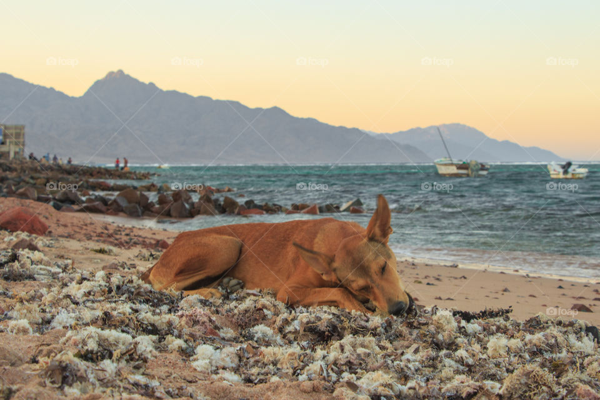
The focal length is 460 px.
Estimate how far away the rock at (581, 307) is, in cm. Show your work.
Edges: (570, 308), (592, 310)
Real span ≈ 30.4 cm
Span in the image = √((592 − 570)² + (310 − 308)²) = 22 px
Depth = focal length × real span ÷ span in the image = 460 × 30.4 ÷ 22 = 635.6 cm
